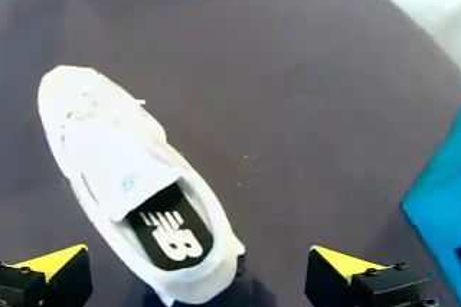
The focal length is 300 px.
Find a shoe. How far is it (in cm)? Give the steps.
Position in the image: (124, 163)
Endpoints: (89, 218), (176, 150)
Size in pixels = √((176 − 89)² + (218 − 150)²) = 110 px
True size ≈ 8.7 cm
Distance from the camera = focal length × true size ÷ size in pixels = 300 × 8.7 ÷ 110 = 23.7 cm
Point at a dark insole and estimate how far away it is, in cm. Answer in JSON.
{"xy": [173, 237], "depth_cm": 25.2}
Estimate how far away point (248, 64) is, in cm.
37.8
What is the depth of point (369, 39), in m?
0.41
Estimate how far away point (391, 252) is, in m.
0.28
